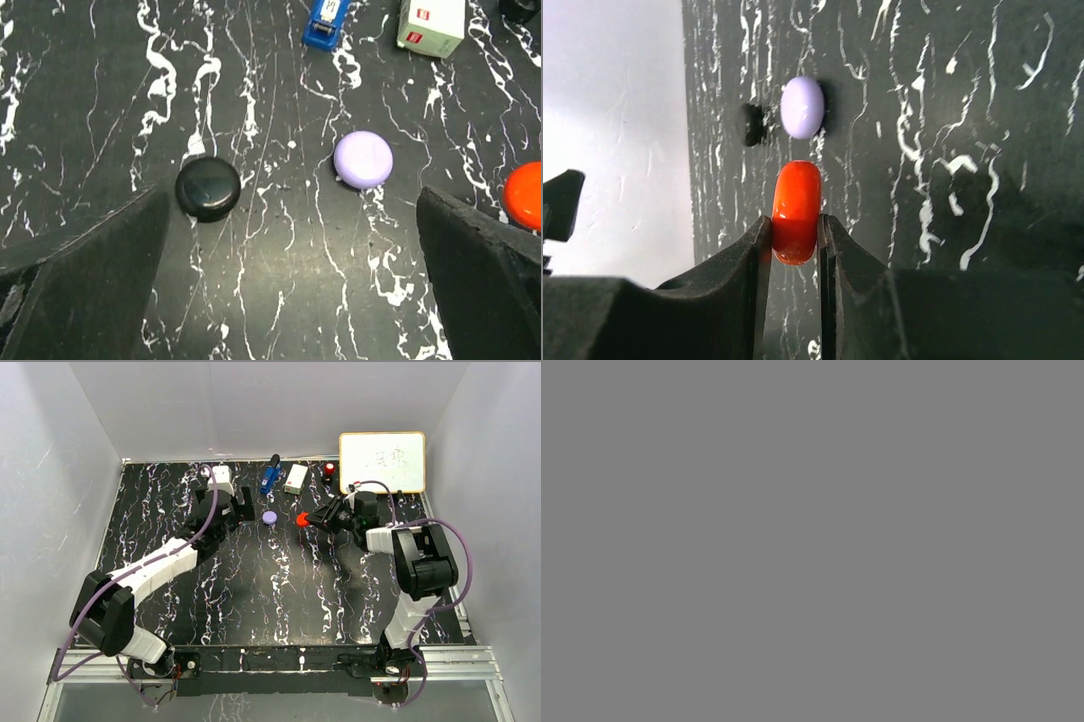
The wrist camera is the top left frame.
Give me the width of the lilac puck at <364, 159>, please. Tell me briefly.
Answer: 5.0 centimetres wide.
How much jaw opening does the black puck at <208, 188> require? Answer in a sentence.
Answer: It's about 4.9 centimetres across.
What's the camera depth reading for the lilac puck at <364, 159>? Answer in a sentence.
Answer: I'd say 33.8 centimetres.
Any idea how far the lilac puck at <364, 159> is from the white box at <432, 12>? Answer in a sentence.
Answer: The distance is about 16.2 centimetres.
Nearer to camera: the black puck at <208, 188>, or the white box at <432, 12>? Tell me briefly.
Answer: Going with the black puck.
